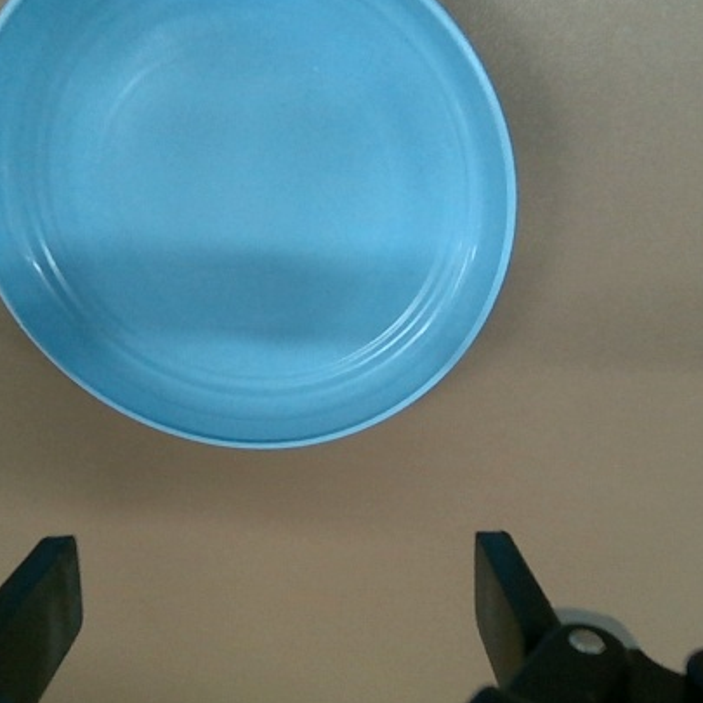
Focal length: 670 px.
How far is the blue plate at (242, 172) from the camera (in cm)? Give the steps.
Actual span ≈ 19.3 cm
Edges: (9, 3), (467, 347)
Span in the image = √((467 − 9)² + (347 − 3)²) = 573 px
Distance = focal length × actual span / span in the image = 670 × 19.3 / 573 = 22.6 cm
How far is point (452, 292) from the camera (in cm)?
25.2
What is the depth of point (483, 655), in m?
0.352
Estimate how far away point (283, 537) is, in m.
0.332
